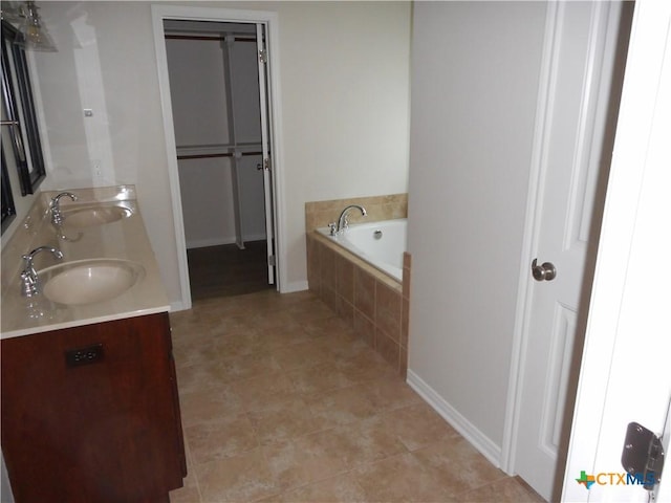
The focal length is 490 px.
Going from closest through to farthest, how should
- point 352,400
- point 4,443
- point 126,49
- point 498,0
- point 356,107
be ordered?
point 4,443
point 498,0
point 352,400
point 126,49
point 356,107

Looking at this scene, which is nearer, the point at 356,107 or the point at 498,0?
the point at 498,0

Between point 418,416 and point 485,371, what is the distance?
501 millimetres

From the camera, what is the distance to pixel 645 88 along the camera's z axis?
603 mm

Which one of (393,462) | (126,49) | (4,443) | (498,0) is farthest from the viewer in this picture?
(126,49)

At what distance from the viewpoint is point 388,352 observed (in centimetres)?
289

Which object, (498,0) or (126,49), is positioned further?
(126,49)

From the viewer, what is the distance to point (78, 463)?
164cm

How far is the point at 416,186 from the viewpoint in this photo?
93.7 inches

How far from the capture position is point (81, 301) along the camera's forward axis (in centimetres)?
191

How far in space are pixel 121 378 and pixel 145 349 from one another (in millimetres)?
123

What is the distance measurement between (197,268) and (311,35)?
2.32 meters

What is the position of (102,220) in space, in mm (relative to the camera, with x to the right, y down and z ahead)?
(-1407, -186, 2980)

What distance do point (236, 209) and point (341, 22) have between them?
2.39m

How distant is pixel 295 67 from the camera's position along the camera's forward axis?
11.7 feet

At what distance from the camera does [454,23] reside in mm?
2014

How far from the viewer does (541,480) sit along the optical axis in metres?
1.87

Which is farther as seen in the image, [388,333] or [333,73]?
[333,73]

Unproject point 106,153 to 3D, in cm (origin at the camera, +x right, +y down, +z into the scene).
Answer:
(-151, -65, 325)

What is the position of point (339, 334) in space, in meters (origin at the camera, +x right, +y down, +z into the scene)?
(0.02, 0.55, 3.28)

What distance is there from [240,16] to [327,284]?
6.44ft

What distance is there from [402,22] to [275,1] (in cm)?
99

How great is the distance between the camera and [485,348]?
2057 mm
